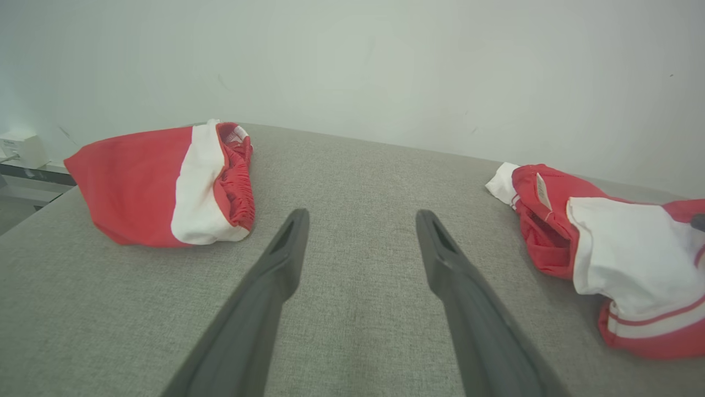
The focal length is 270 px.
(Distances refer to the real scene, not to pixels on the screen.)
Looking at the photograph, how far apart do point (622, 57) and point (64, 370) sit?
91.6cm

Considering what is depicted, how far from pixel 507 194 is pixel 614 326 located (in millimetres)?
172

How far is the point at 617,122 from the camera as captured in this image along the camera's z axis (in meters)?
0.581

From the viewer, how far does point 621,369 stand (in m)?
0.179

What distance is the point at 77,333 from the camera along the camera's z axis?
0.160 m

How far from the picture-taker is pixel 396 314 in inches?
7.61

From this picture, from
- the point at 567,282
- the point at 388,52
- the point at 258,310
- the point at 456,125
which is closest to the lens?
the point at 258,310

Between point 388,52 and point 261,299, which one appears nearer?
point 261,299

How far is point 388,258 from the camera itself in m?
0.229

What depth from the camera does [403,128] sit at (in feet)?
2.036

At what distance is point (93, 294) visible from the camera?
0.590 ft

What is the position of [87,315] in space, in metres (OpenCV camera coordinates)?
(-0.178, 0.071, 0.168)

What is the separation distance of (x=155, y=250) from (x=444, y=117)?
592 mm

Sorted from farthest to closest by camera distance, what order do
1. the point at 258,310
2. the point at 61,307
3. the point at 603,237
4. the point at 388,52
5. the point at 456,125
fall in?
the point at 456,125, the point at 388,52, the point at 603,237, the point at 61,307, the point at 258,310

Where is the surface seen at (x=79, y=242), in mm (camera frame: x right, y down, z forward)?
(-231, 27, 213)

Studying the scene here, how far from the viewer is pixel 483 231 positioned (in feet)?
0.888

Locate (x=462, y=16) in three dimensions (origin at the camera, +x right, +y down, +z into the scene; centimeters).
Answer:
(21.3, -37.2, 49.7)

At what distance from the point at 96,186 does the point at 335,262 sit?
21.2 centimetres

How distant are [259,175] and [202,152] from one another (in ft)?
0.206

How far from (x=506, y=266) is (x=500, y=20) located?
0.513 m

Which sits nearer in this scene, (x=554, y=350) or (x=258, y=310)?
(x=258, y=310)

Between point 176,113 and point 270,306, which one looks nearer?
point 270,306

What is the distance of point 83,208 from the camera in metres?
0.248
